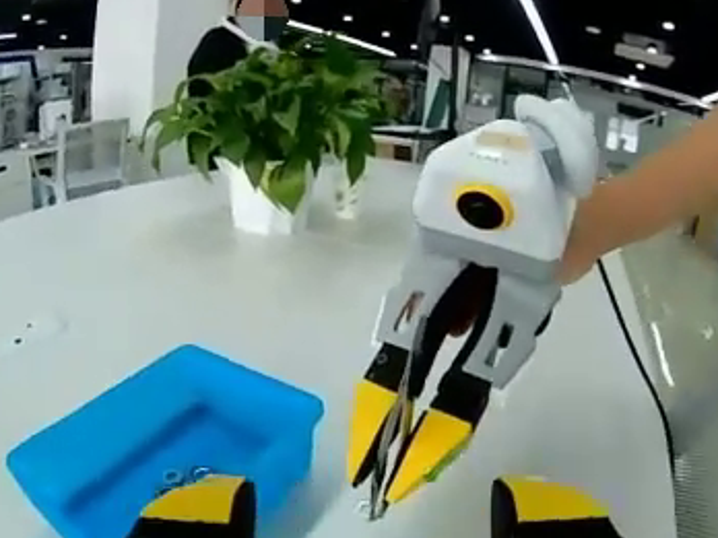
camera distance: point column 85, row 221 less than point column 56, row 42?

yes

Depth estimate for point column 537, row 423, please.

321 mm

Report the depth value at point column 40, row 522.

177 mm

Report the depth value at point column 430, row 3.

1650 mm

Which has more distance from the camera: point column 502, row 87 or point column 139, row 299?

point column 502, row 87

How far off is point column 502, row 87 from point column 40, row 522?

5988 mm

Compute the norm of the vector from point column 85, row 221 to point column 537, row 423.

830 mm

